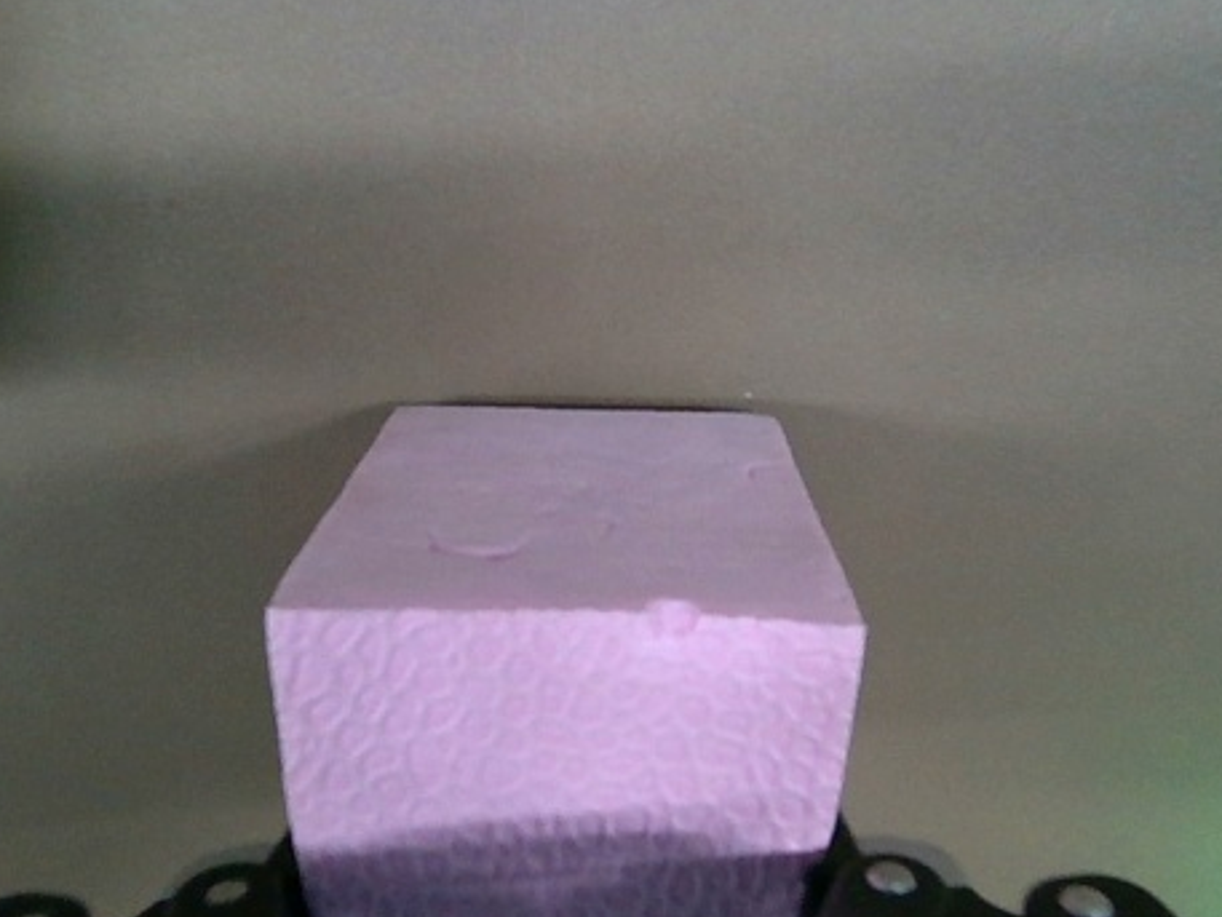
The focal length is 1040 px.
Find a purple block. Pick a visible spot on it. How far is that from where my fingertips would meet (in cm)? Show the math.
Where the fingertips would meet: at (579, 777), depth ≈ 16.4 cm
Purple block: at (568, 629), depth ≈ 10.7 cm
Ahead = object depth − fingertip depth = 10.7 − 16.4 = -5.7 cm
Right of the fingertips ≈ 0.3 cm
Down from the fingertips ≈ -3.6 cm
Total distance = √(ahead² + right² + down²) = √((-5.7)² + 0.3² + (-3.6)²) = 6.7 cm
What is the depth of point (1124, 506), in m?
0.185
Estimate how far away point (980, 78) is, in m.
0.154
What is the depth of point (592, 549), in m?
0.121
